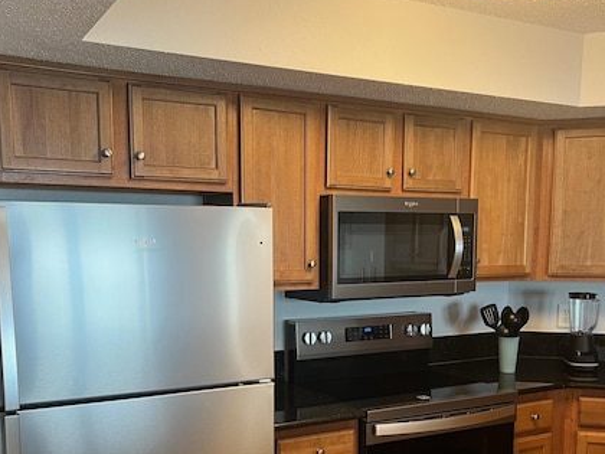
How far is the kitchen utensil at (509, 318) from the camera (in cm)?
303.5
